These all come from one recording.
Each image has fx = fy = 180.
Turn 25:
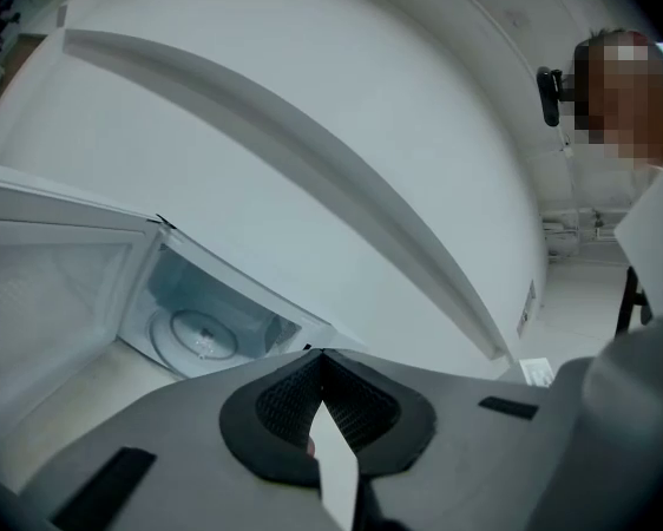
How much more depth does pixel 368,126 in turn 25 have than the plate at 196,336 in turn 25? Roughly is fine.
The distance from the camera to pixel 368,126 in turn 25 exceeds that to the plate at 196,336 in turn 25 by 8 inches.
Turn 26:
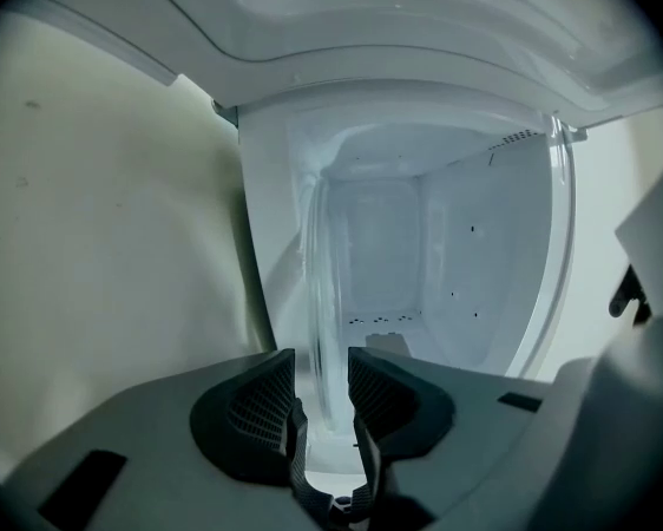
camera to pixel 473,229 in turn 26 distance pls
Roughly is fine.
Measured from the camera, pixel 473,229 in turn 26 is 8 inches away.
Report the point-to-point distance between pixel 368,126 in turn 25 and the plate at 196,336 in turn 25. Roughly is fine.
Pixel 368,126 in turn 25 and the plate at 196,336 in turn 25 are 32 inches apart.
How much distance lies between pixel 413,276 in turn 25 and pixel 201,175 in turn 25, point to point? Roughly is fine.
From pixel 413,276 in turn 25 to pixel 201,175 in turn 25 it is 38 inches.
